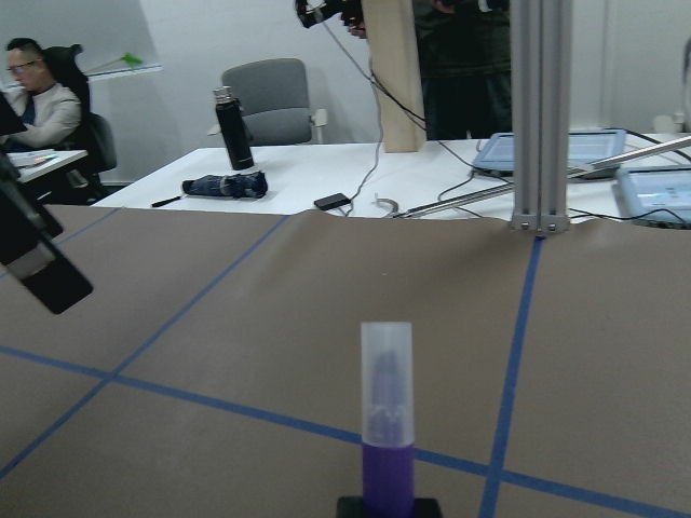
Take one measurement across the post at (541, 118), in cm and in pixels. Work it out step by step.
Actual size ≈ 6.1 cm
Edges: (513, 118), (569, 118)
Apparent size = 569 - 513 = 56 px
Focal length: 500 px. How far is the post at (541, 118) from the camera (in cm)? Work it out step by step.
Distance = focal length · actual size / apparent size = 500 · 6.1 / 56 = 54.5 cm
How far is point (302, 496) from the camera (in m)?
0.369
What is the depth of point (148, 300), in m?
0.662
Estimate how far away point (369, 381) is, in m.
0.141
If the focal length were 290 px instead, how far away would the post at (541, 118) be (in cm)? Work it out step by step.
Distance = focal length · actual size / apparent size = 290 · 6.1 / 56 = 31.6 cm
